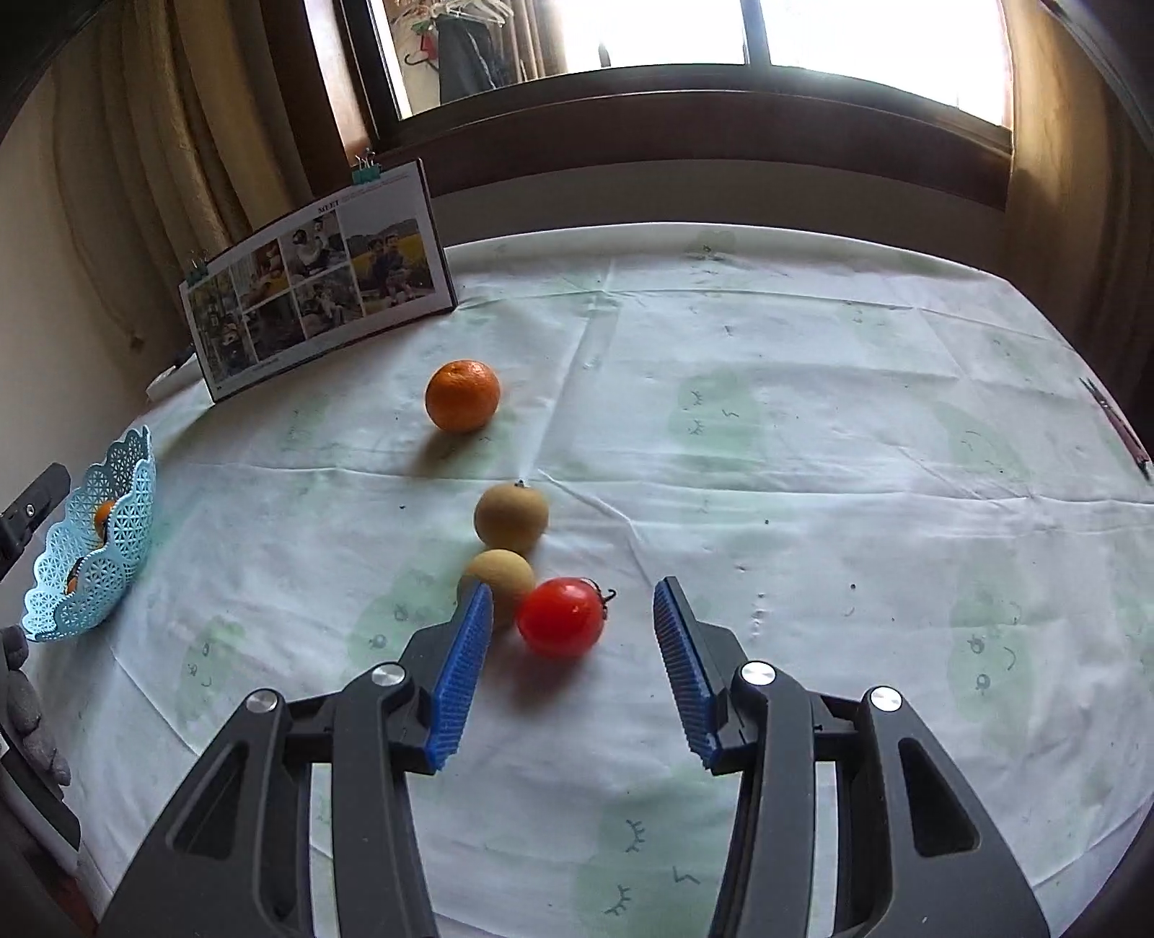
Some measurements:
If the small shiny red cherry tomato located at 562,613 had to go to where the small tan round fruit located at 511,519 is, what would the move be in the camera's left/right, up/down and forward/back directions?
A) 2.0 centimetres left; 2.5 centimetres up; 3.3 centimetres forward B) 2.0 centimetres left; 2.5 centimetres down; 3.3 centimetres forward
A)
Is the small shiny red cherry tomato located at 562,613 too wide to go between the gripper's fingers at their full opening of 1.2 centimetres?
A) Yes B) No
A)
